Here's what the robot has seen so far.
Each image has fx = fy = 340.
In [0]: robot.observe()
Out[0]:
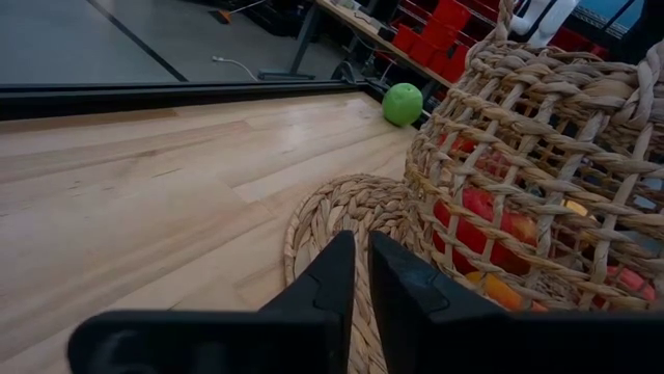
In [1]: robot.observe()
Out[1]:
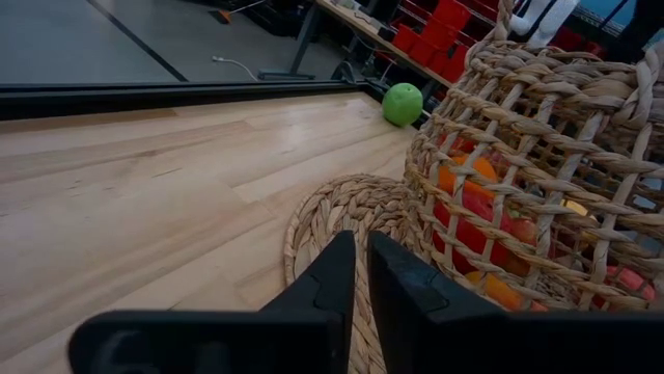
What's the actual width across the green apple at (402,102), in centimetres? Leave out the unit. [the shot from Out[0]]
8.0

